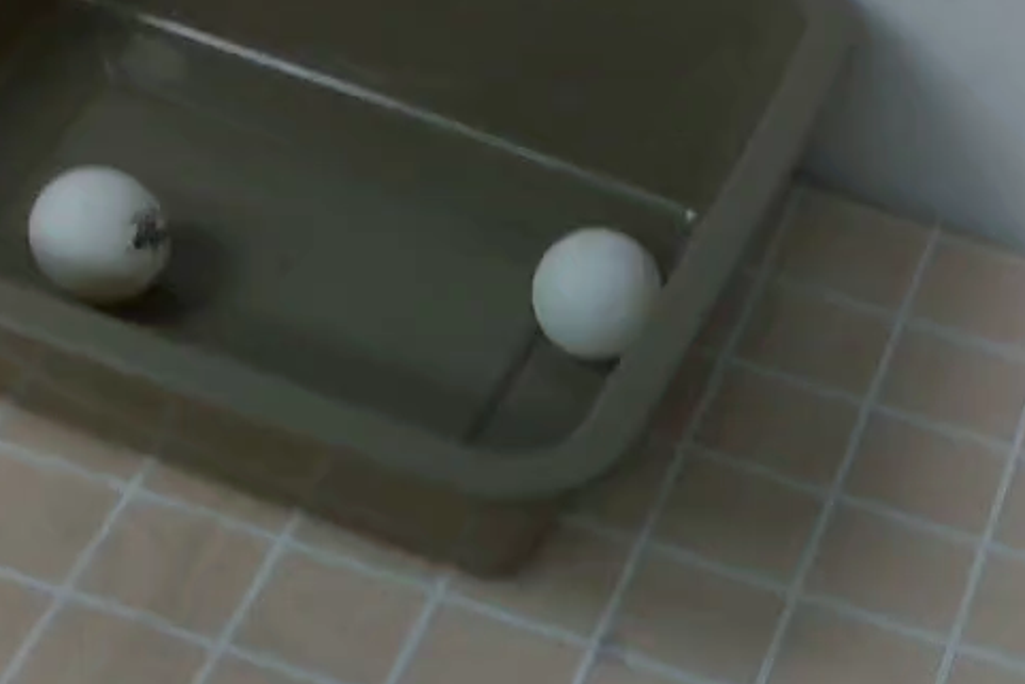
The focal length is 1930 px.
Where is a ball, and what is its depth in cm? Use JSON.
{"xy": [595, 271], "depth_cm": 57.1}
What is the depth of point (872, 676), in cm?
54.4
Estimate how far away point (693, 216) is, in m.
0.635
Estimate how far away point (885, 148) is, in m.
0.636
